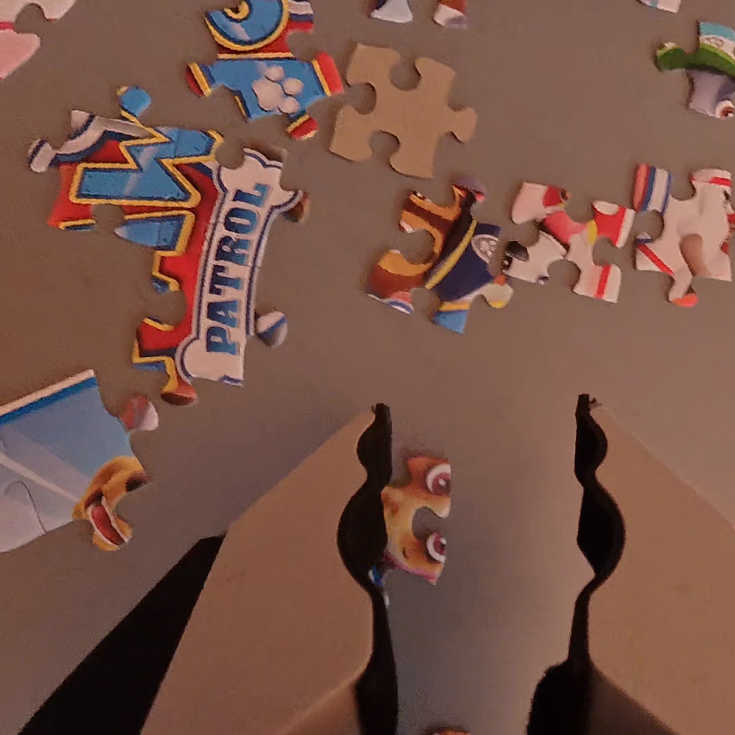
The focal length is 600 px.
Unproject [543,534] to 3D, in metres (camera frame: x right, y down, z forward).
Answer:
(0.056, 0.053, 0.176)

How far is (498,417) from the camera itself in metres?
0.187

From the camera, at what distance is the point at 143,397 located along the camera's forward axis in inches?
7.78

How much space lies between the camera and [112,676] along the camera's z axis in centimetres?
7.2

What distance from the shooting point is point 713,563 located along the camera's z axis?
75 millimetres

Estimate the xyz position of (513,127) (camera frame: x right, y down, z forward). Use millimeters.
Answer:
(51, -78, 210)

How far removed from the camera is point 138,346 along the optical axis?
0.201 metres

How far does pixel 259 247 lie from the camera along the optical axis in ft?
0.677

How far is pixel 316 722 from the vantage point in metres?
0.062

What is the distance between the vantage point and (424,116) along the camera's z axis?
0.213 metres

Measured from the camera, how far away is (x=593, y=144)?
0.207 metres
